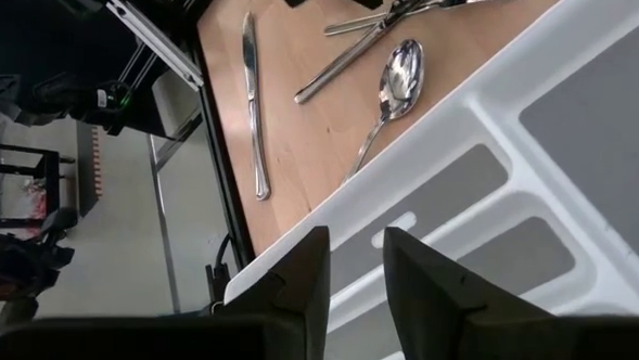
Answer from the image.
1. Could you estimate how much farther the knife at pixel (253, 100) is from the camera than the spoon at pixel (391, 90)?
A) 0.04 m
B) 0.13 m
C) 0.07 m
B)
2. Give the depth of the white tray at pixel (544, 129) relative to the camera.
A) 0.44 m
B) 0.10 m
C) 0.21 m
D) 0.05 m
C)
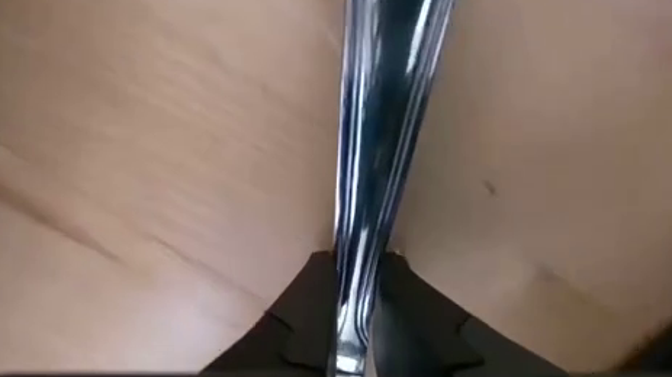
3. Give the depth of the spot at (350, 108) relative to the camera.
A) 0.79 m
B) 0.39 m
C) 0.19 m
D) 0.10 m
D)
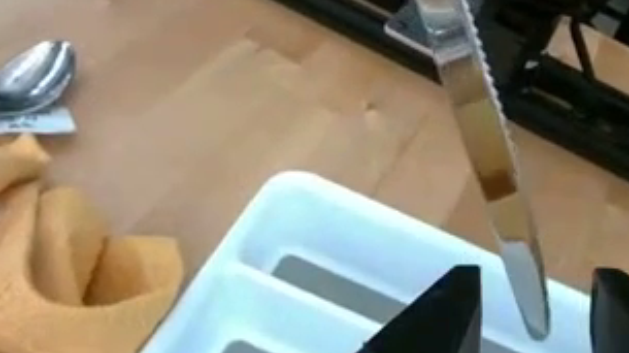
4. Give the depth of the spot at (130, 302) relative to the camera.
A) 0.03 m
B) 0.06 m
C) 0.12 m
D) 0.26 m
D)
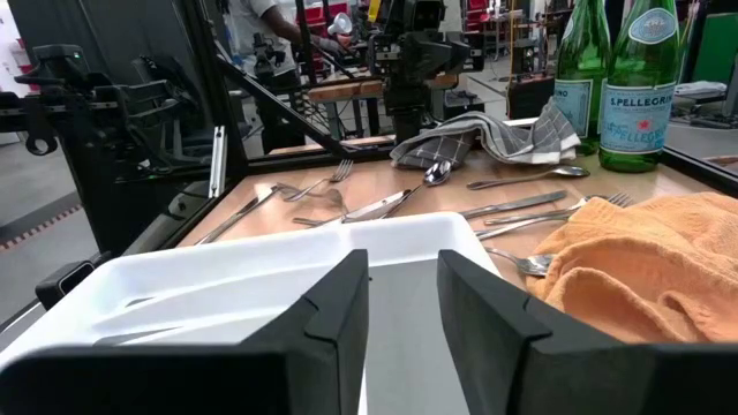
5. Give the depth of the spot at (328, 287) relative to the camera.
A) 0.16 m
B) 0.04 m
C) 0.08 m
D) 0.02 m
C)
